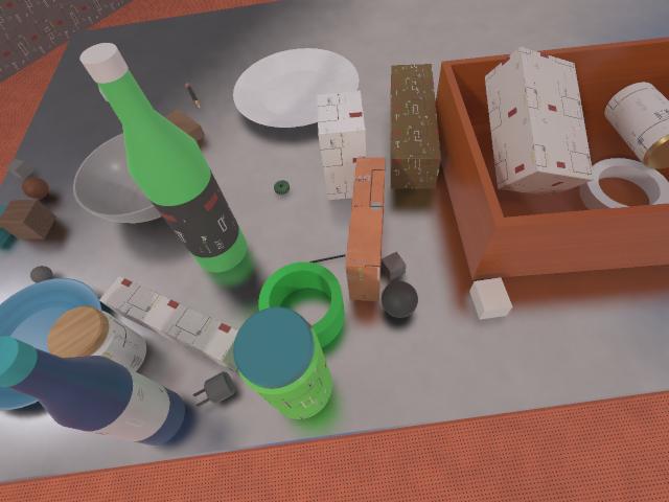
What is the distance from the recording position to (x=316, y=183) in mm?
621

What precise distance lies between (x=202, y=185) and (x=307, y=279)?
0.571 ft

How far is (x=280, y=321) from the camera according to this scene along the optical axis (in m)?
0.34

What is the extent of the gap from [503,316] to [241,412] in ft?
1.10

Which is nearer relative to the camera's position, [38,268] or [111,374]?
[111,374]

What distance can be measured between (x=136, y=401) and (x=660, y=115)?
0.71m

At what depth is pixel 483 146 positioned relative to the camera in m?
0.63

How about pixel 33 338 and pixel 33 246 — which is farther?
pixel 33 246

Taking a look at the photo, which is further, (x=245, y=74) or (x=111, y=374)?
(x=245, y=74)

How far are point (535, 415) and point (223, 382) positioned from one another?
3.190 feet

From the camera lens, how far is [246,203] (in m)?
0.61

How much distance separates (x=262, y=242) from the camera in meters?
0.57

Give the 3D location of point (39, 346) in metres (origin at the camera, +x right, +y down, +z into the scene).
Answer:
(-0.388, 0.126, 0.506)

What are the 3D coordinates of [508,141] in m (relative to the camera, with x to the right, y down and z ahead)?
(0.221, -0.139, 0.490)

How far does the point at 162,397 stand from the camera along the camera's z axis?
0.40 m

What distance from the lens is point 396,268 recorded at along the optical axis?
499 millimetres

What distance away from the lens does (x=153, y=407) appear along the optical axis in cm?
38.4
